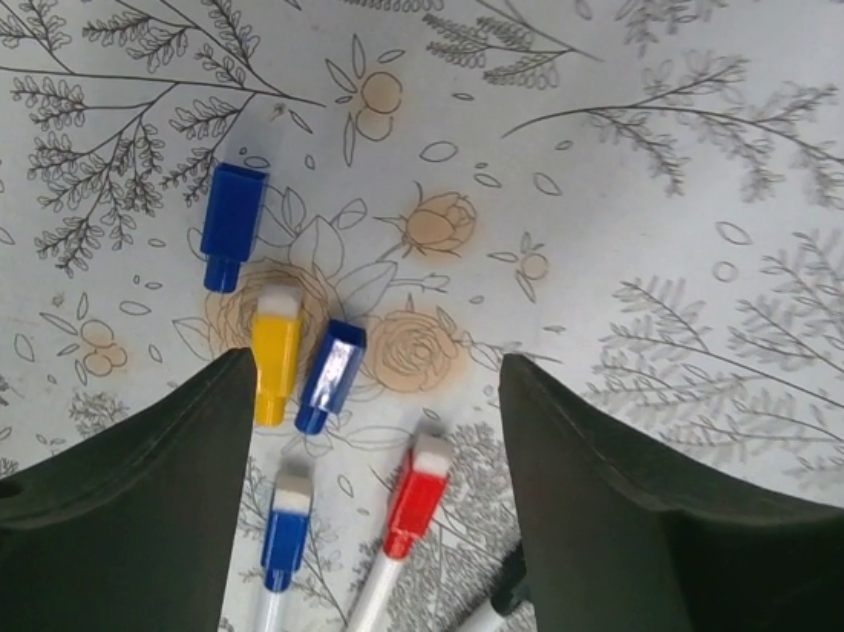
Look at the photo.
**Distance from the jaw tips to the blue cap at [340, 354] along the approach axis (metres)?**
0.02 metres

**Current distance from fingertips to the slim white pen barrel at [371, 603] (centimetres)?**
11 centimetres

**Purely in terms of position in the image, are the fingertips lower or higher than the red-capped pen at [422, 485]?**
higher

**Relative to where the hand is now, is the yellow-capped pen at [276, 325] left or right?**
left

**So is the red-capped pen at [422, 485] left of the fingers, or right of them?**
right

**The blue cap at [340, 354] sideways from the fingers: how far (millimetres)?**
left by 12 millimetres

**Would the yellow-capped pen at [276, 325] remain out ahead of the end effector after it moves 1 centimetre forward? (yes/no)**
yes

